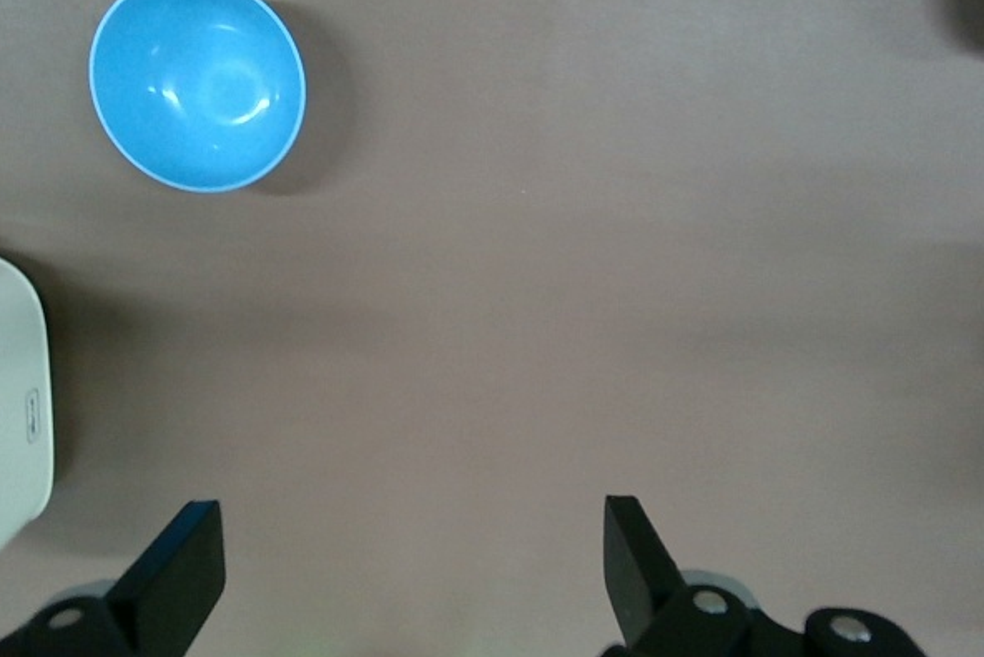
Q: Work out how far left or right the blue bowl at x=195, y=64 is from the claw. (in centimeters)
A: Something like 17.1 centimeters left.
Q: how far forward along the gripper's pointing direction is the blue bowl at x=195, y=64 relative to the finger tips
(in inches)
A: Close to 11.6 inches.
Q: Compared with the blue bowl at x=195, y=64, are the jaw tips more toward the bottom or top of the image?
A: The jaw tips are nearer the bottom of the image than the blue bowl at x=195, y=64.
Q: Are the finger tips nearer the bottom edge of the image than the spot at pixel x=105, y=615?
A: No.
